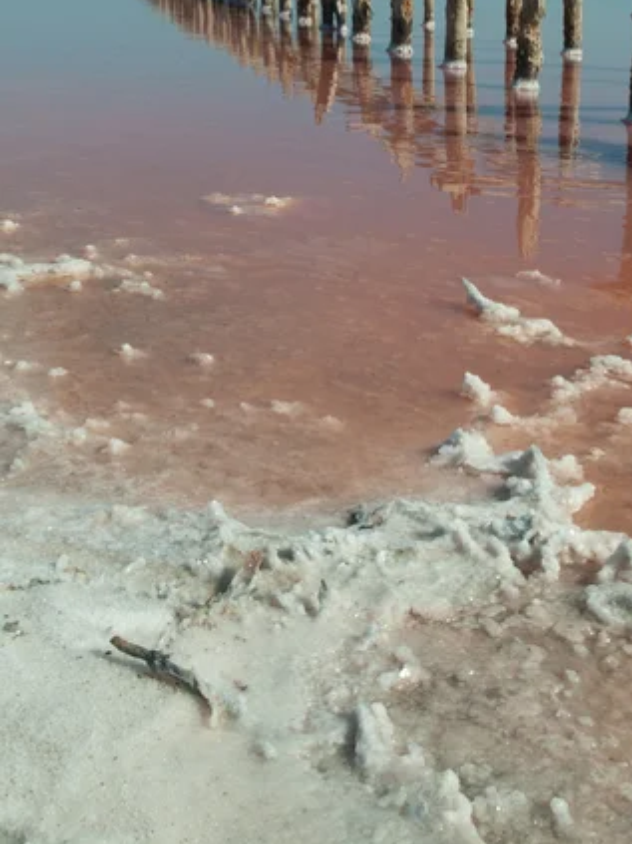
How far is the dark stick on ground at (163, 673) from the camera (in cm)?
202.7
